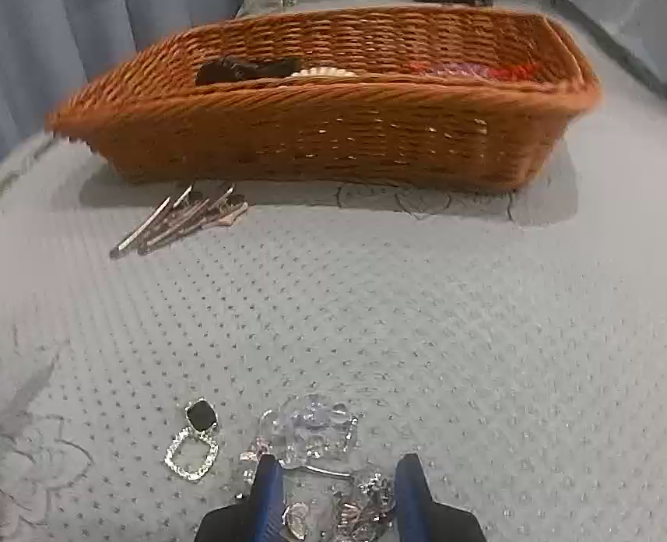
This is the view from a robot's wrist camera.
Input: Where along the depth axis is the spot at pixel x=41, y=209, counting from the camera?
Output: 11.3 inches.
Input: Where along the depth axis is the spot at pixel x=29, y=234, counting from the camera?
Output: 10.3 inches.
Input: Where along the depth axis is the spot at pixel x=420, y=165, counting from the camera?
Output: 8.5 inches.
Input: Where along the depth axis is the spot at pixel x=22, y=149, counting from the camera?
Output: 19.1 inches.
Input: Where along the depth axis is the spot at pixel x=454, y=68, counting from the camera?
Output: 10.0 inches.
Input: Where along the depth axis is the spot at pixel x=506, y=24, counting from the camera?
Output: 11.5 inches.
